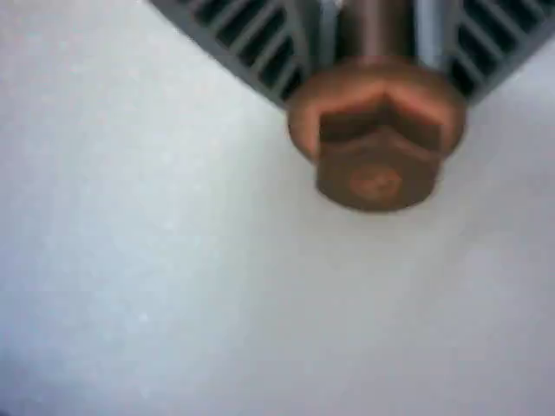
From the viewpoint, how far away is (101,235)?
0.150m

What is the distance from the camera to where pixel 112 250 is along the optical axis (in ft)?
0.501

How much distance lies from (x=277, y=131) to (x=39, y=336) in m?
0.135

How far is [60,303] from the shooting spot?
0.162 m

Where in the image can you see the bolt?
(375, 143)

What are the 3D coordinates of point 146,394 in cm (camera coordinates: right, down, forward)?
(-6.1, 8.7, 18.3)

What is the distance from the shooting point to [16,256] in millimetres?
153

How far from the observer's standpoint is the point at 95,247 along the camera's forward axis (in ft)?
0.499

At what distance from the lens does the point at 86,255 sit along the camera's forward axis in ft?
0.503

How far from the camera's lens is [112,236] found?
0.493 feet

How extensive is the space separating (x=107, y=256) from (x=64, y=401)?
8.5 cm

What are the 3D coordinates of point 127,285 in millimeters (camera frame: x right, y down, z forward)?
(-61, 32, 159)

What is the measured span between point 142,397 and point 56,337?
48 mm

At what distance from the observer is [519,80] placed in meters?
0.129
